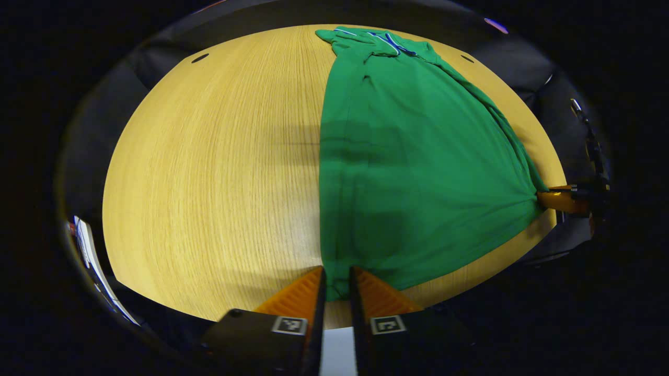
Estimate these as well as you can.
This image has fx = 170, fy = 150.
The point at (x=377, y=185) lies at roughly 14 centimeters from the camera.
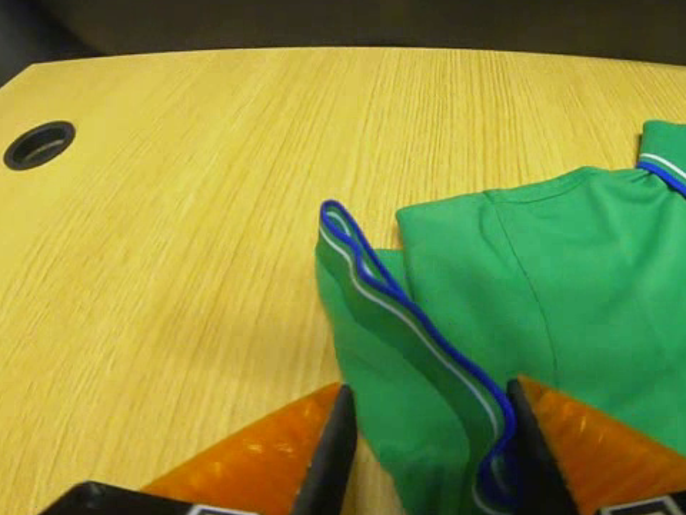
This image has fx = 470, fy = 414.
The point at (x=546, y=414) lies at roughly 11 centimeters from the camera.
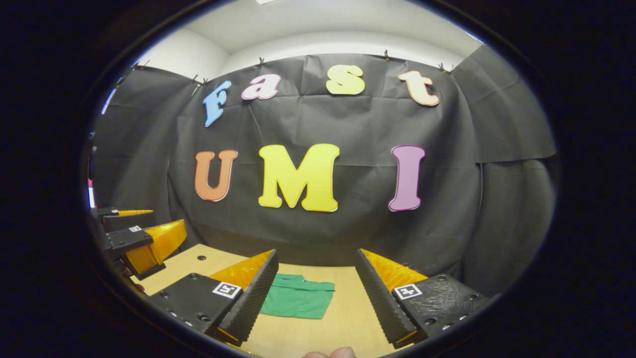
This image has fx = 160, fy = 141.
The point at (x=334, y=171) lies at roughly 65 centimeters from the camera.
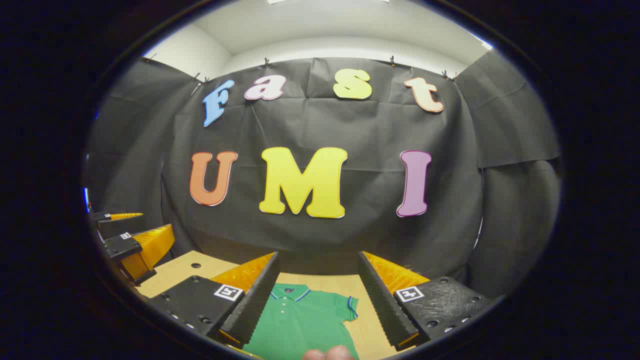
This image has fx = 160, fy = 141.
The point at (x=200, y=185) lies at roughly 64 centimeters from the camera.
